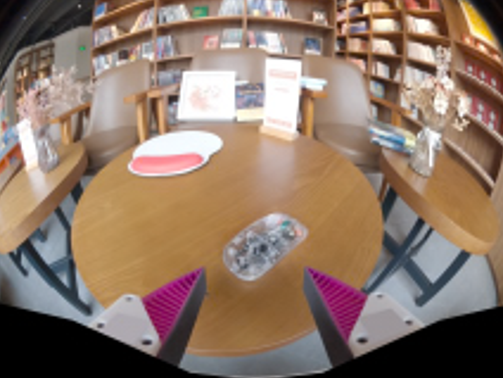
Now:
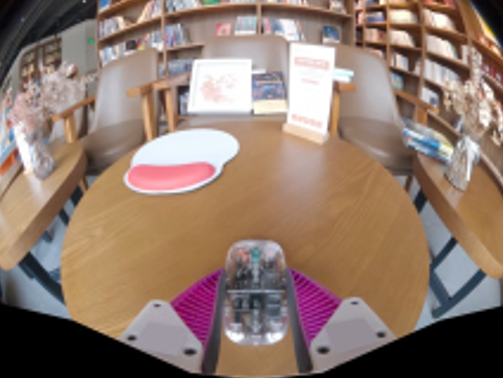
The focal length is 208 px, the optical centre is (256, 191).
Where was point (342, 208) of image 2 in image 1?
[304, 184]
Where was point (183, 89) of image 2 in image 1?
[173, 98]
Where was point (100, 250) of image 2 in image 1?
[109, 216]
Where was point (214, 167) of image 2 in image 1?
[202, 157]
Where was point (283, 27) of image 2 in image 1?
[267, 40]
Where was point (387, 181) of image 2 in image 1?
[347, 167]
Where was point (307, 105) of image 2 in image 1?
[279, 109]
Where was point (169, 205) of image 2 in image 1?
[167, 183]
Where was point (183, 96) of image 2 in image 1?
[172, 106]
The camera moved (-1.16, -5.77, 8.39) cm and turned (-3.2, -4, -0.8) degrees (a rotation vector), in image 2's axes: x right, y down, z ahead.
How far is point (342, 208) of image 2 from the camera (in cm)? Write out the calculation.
Match in image 1: (304, 184)
Lens distortion: too large to triangulate
Depth by eye: about 28.6 cm
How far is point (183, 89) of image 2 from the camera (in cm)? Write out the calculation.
Match in image 1: (173, 98)
Lens distortion: too large to triangulate
Depth by eye: about 181.8 cm
